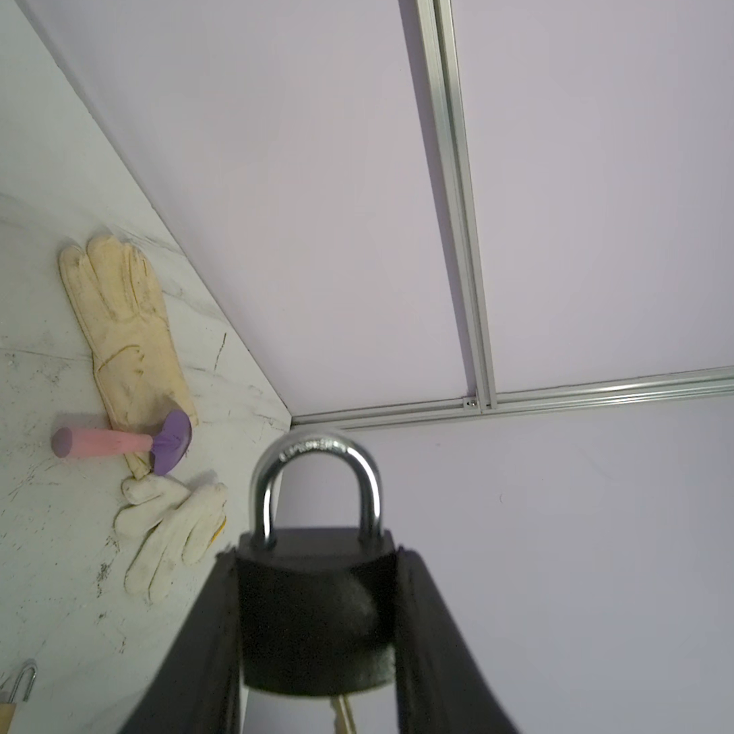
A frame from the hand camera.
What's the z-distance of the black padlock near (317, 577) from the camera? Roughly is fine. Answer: ~3 in.
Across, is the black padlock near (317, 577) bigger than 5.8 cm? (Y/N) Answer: N.
